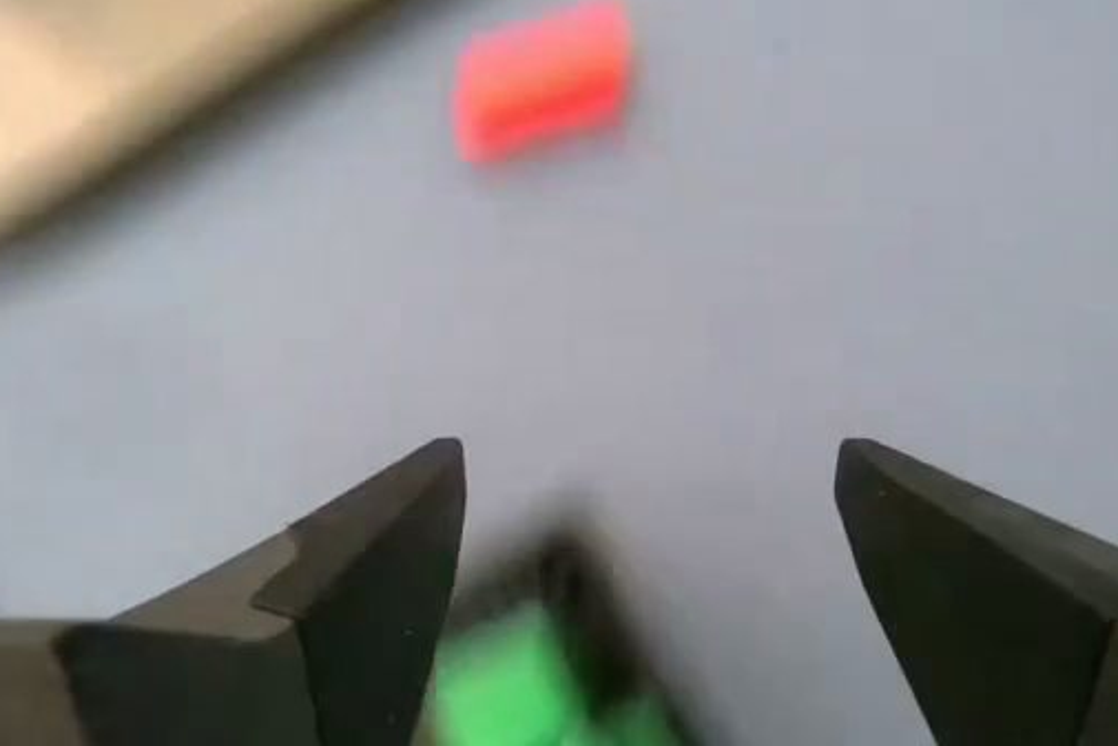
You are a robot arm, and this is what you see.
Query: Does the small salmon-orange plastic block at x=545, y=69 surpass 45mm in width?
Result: yes
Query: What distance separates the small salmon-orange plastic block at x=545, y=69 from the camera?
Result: The camera is 27.3cm from the small salmon-orange plastic block at x=545, y=69.
